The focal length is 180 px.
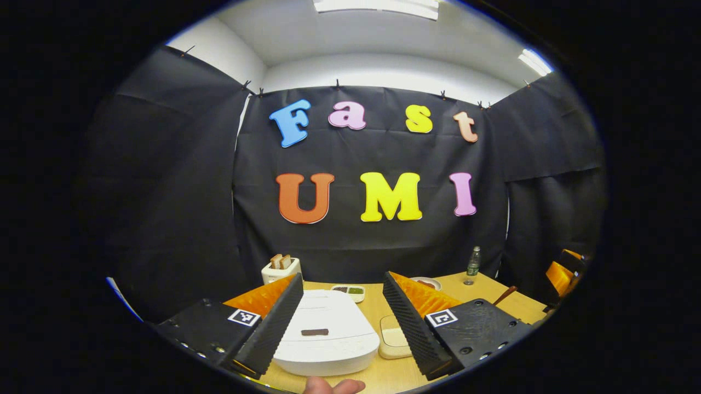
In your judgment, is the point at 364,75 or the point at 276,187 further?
the point at 364,75

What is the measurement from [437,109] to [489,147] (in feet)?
1.386

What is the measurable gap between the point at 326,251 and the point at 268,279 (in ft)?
1.182

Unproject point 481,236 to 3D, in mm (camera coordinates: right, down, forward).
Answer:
(747, 227, 762)

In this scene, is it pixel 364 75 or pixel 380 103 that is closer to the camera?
pixel 380 103

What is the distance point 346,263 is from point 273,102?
46.46 inches

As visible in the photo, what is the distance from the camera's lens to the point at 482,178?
79.7 cm

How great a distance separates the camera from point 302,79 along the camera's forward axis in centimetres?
107.0

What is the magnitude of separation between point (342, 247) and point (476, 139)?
3.521 feet

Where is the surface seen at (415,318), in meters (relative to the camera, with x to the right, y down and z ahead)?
(0.036, 0.072, 0.068)

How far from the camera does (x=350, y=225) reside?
85.8 cm

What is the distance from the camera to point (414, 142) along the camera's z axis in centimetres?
85.6

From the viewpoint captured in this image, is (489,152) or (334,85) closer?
(489,152)

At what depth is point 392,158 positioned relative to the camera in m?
0.870

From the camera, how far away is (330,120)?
2.885 feet

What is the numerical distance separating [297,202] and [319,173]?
201mm

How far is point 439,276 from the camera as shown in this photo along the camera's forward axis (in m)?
0.830

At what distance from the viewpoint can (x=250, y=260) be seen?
811 millimetres

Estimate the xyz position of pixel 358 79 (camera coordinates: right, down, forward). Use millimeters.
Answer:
(67, -1035, 1011)

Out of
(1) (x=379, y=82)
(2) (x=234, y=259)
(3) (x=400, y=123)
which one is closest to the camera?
(2) (x=234, y=259)

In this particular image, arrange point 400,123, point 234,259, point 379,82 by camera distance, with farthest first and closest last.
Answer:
1. point 379,82
2. point 400,123
3. point 234,259

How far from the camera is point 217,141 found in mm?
657

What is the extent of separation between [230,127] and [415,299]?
109.6cm
